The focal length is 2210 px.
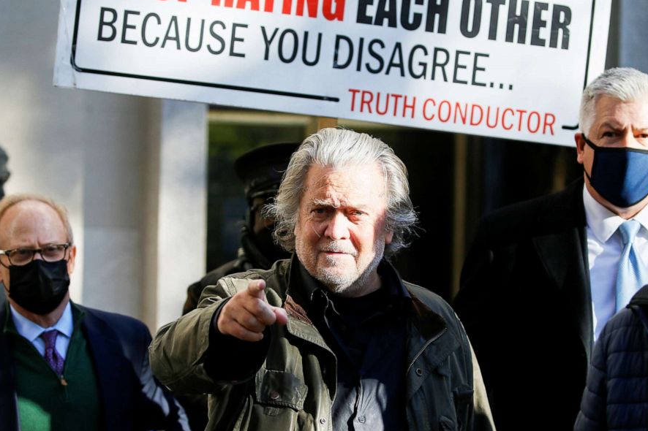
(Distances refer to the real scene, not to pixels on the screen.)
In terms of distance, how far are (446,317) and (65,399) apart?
1582mm

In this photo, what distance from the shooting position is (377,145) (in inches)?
250

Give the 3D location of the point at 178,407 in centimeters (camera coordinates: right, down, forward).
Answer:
(-53, 70, 804)

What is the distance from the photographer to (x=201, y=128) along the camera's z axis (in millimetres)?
12314

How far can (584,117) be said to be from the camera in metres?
7.43

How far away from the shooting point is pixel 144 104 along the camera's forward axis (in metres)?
12.6

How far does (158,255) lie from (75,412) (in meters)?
4.78

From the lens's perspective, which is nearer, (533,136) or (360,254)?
(360,254)

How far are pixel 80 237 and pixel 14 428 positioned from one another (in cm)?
511

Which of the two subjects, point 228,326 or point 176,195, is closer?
point 228,326

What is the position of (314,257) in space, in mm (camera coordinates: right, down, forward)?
(-27, 114, 5996)

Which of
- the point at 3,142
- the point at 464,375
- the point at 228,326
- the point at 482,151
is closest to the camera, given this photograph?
the point at 228,326

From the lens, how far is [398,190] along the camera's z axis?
6.39 m

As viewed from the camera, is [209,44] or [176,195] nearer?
[209,44]

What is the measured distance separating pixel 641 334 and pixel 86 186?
6923mm

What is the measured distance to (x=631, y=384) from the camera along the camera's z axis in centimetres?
566

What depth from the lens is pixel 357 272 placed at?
602cm

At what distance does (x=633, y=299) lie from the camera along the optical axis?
5784mm

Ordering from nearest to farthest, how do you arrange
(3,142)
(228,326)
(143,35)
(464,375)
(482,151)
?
(228,326) → (464,375) → (143,35) → (3,142) → (482,151)

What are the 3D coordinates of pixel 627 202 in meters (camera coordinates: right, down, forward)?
(1.00, -0.04, 7.25)

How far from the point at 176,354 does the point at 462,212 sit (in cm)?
1093

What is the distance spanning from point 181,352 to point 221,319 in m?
0.30

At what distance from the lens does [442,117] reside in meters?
8.00
